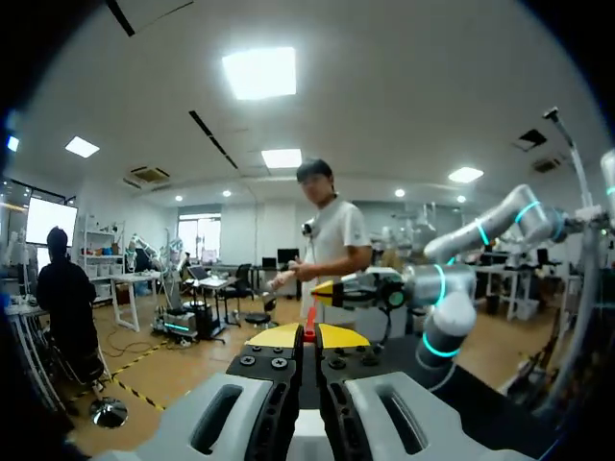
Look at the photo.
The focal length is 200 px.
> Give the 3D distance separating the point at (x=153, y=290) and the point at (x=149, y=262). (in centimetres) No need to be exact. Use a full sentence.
Measured point to point, the point at (x=153, y=290) and the point at (x=149, y=262) are 76 centimeters apart.
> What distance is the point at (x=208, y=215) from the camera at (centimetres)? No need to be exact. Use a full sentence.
Judging by eye, the point at (x=208, y=215) is 479 centimeters from the camera.
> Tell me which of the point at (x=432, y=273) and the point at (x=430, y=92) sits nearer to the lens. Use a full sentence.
Between the point at (x=432, y=273) and the point at (x=430, y=92), the one that comes first in depth is the point at (x=432, y=273).
